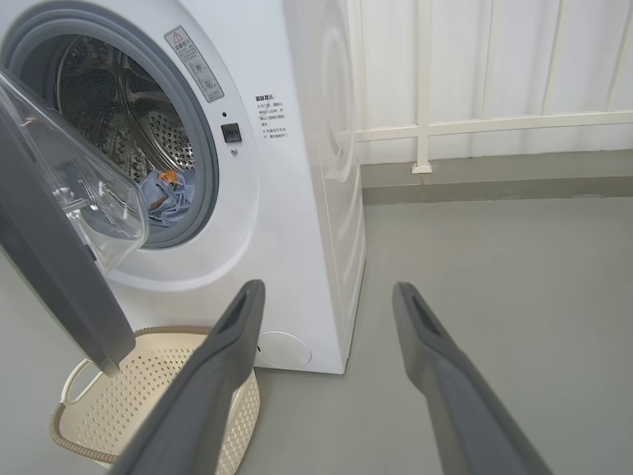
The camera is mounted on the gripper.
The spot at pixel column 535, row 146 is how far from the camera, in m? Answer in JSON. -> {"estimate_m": 1.07}
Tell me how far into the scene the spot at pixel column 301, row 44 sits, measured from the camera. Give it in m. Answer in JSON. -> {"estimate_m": 0.33}
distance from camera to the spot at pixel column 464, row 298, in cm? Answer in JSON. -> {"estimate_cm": 67}
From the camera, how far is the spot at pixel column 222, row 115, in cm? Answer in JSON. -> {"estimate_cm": 37}
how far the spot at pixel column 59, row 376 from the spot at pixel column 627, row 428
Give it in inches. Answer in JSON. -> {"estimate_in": 40}
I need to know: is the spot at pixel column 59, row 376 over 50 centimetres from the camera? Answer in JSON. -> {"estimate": true}
